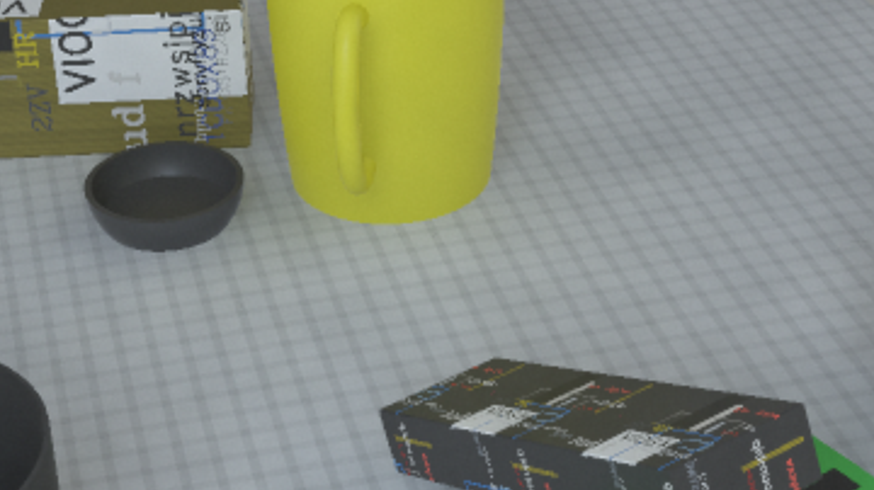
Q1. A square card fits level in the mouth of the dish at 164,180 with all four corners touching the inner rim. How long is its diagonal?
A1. Approx. 5.9 cm

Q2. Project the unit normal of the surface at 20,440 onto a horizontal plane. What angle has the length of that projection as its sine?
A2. Approx. 90 deg

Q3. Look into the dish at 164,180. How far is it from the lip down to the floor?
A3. Approx. 1.3 cm

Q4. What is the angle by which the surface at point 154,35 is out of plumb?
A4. Approx. 0 deg

